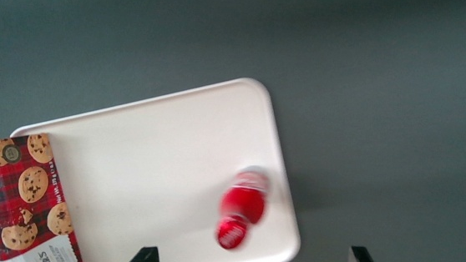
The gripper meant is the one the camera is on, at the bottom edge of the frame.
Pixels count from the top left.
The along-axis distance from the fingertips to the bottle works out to 0.155 m.
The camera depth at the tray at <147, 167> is 0.443 m.
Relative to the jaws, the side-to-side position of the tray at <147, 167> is 0.162 m left.
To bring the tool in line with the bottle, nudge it left.
